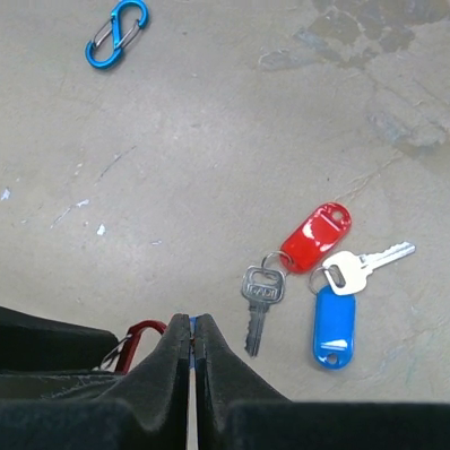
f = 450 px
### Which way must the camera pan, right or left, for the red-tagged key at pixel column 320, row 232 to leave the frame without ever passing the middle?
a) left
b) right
a)

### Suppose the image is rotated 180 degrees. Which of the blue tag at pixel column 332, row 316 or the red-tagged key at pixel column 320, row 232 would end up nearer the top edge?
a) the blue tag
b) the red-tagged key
a)

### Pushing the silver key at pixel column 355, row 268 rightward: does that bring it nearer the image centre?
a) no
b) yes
a)

